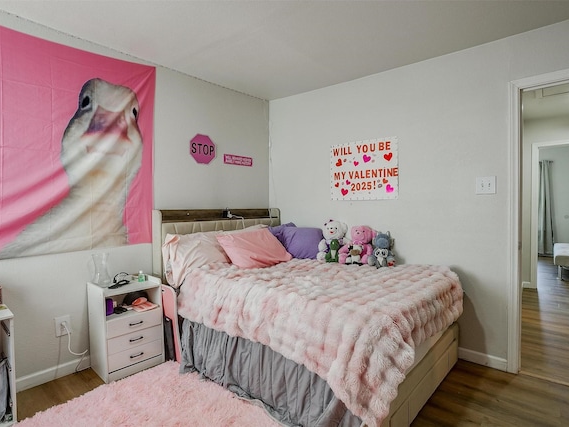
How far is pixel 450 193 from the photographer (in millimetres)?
2517

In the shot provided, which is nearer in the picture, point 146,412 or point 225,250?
point 146,412

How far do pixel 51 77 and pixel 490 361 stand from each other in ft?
12.2

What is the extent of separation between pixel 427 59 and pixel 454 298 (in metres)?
1.90

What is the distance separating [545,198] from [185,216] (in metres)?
7.86

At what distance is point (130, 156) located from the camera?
103 inches

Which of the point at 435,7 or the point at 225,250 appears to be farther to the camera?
the point at 225,250

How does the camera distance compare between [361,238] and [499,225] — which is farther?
[361,238]

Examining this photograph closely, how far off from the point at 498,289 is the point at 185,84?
3.10m

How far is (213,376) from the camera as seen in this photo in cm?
212

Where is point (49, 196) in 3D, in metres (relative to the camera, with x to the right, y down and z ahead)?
(-1.58, -0.11, 2.25)

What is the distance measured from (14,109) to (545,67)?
3497mm

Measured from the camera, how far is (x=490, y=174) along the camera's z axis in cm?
233

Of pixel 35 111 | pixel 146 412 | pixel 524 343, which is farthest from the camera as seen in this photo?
pixel 524 343

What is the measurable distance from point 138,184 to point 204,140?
77 cm

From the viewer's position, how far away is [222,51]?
253 centimetres

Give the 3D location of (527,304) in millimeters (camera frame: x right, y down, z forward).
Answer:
(2916, 1090, 3740)

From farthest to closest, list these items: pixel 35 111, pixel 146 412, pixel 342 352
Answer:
pixel 35 111
pixel 146 412
pixel 342 352

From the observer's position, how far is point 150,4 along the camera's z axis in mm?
1941

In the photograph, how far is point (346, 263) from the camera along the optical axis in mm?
2753

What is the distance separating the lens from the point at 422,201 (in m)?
2.66

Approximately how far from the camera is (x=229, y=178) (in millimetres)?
3356

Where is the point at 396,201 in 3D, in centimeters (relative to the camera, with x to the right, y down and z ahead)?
(99, -11, 280)
